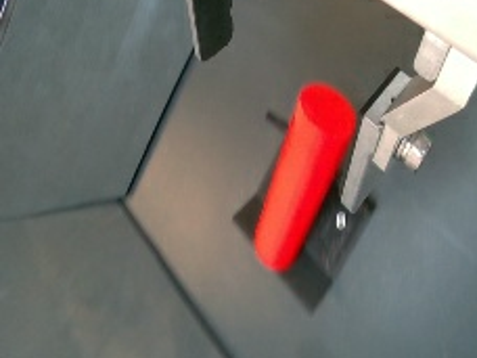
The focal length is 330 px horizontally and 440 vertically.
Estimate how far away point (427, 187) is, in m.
0.332
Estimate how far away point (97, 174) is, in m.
0.476
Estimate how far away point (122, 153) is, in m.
0.474
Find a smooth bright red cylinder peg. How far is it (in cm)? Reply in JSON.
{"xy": [325, 122], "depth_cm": 25.2}
